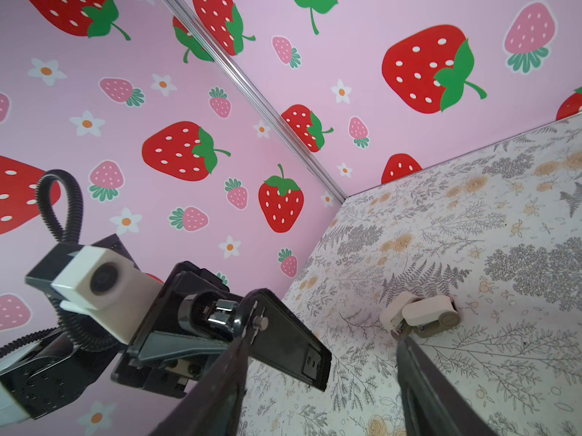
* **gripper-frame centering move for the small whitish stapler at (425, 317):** Right by 13.5 cm, down by 16.8 cm
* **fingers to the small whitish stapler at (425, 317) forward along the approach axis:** 16.2 cm
